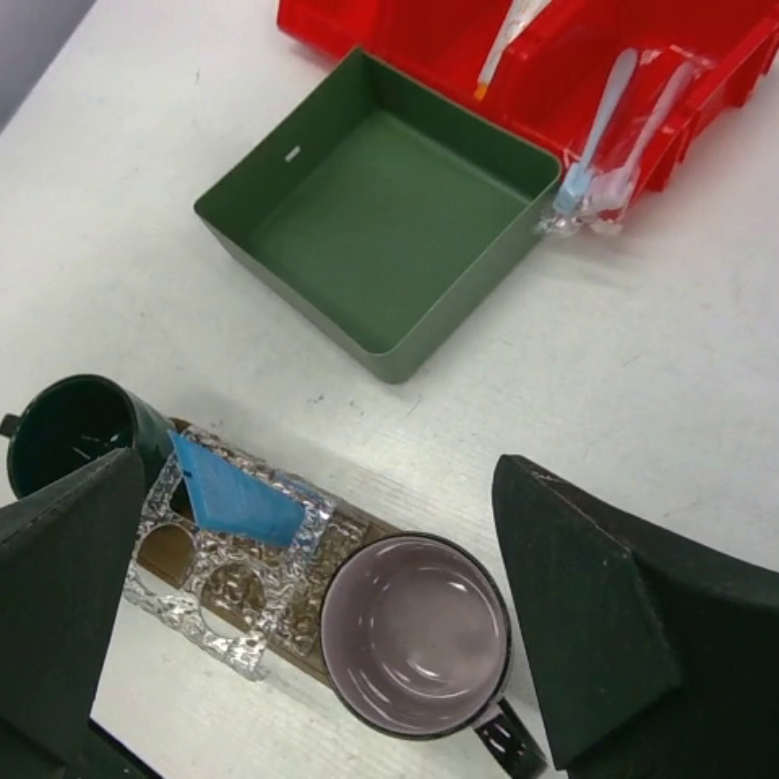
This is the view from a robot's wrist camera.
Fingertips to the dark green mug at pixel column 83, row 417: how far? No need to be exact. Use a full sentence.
From the fingertips, the distance to the dark green mug at pixel column 83, row 417 comes to 13 in.

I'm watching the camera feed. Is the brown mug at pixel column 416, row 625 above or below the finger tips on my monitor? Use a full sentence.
The brown mug at pixel column 416, row 625 appears below the finger tips in the image.

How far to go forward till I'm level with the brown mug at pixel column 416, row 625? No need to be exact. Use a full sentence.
Along the tool axis, the brown mug at pixel column 416, row 625 sits beyond the tool tip by 2 in.

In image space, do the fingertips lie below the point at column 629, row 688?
No.

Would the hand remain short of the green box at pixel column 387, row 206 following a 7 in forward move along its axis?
Yes

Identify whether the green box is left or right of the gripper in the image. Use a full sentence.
Aligning the TCP with the green box requires a shift to the right.

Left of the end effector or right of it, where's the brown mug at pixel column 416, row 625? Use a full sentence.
From the hand's current position, the brown mug at pixel column 416, row 625 is to the right.

